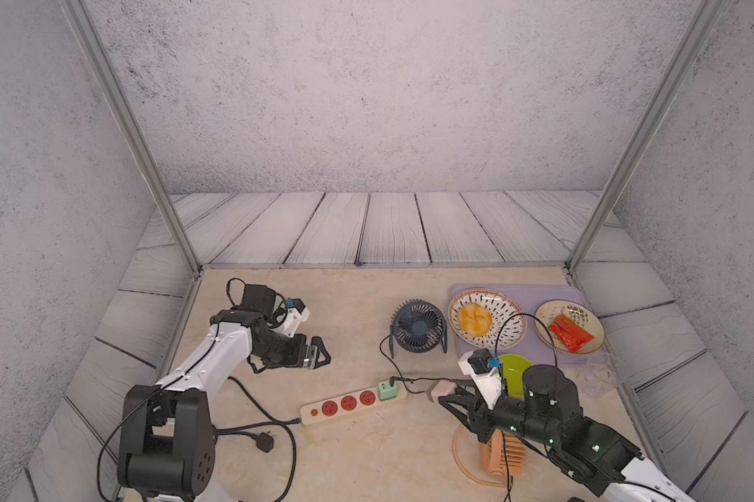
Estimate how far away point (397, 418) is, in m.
0.919
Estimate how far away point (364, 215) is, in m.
1.133
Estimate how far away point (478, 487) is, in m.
0.822
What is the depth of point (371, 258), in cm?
125.9
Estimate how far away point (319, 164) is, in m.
1.017
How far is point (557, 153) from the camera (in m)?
0.996
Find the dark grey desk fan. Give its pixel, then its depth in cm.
(423, 315), 97.0 cm
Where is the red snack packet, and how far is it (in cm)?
(562, 329), 104.5 cm
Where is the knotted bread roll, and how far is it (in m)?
(475, 320), 1.049 m
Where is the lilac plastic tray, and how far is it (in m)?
(532, 297), 1.120 m
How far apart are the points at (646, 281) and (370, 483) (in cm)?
79.7
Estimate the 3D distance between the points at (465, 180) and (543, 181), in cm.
21.0
